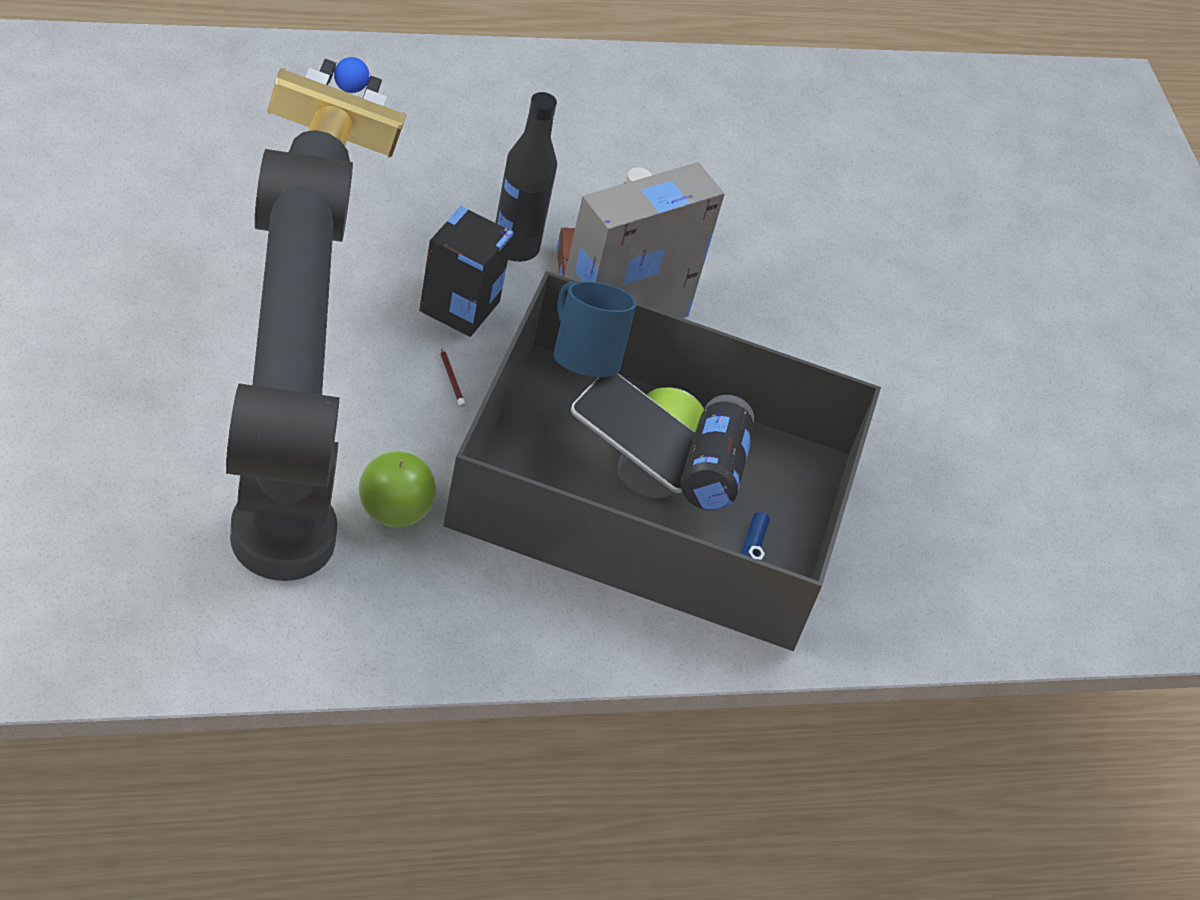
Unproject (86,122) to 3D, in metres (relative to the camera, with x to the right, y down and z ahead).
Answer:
(-0.632, -0.403, 2.480)

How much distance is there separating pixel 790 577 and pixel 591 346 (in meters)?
0.34

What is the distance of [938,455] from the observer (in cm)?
236.8

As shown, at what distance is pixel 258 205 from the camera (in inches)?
81.10

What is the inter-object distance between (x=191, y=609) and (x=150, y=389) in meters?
0.30

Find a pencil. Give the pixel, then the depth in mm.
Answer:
(452, 378), 2305 mm

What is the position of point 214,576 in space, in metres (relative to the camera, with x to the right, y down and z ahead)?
(-0.399, 0.131, 2.086)

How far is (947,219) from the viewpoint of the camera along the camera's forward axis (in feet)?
8.66

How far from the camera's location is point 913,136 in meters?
2.74

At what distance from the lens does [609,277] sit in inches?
90.17

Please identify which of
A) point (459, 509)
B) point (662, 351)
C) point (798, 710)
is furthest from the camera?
point (798, 710)

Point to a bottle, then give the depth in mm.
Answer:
(529, 180), 2352 mm

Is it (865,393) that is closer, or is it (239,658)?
(239,658)

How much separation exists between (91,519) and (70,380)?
0.637 ft

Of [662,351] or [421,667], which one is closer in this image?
[421,667]

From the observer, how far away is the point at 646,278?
2.33 metres

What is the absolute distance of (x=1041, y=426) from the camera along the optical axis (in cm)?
242.8

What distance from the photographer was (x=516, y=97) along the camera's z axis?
2648 millimetres

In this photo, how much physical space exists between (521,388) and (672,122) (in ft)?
1.76
